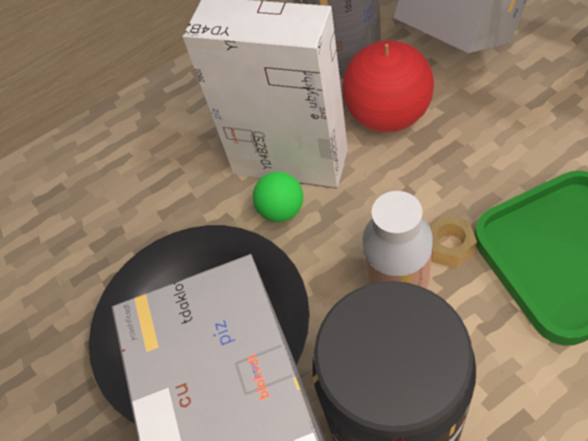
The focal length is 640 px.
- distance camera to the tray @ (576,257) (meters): 0.451
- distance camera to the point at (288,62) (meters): 0.410
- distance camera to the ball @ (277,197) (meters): 0.477
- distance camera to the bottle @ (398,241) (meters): 0.380
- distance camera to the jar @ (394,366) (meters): 0.292
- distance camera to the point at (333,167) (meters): 0.493
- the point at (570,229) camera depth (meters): 0.464
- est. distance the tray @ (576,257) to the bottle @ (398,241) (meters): 0.158
